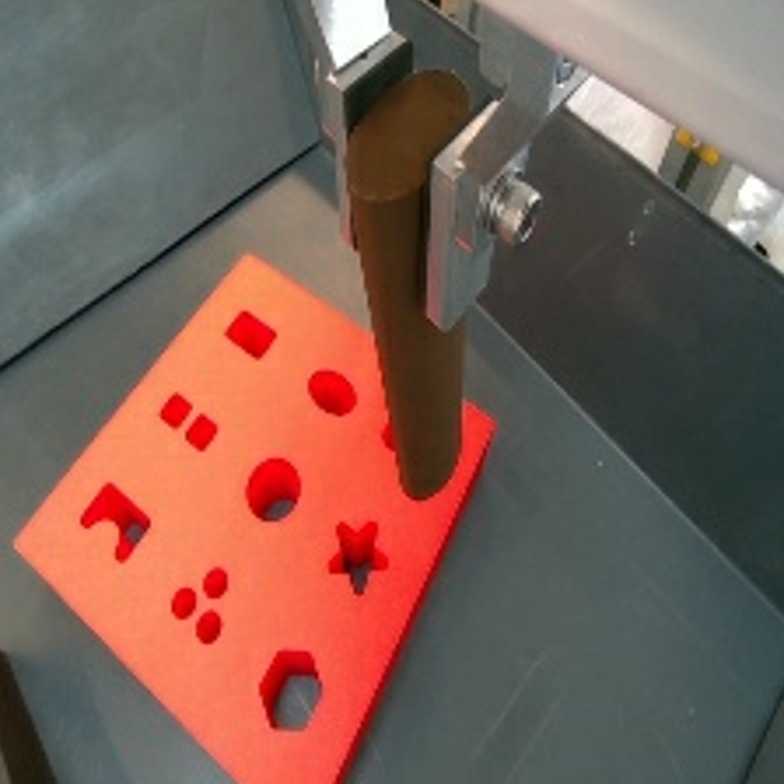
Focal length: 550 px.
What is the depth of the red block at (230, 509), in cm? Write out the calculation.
Real size ≈ 22.6 cm
Endpoints: (110, 423), (403, 633)
Apparent size = √((403 - 110)² + (633 - 423)²) = 360 px
Depth = focal length × real size / apparent size = 550 × 22.6 / 360 = 34.5 cm
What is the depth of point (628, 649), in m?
0.370
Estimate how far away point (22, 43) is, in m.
0.453
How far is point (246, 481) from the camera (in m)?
0.362
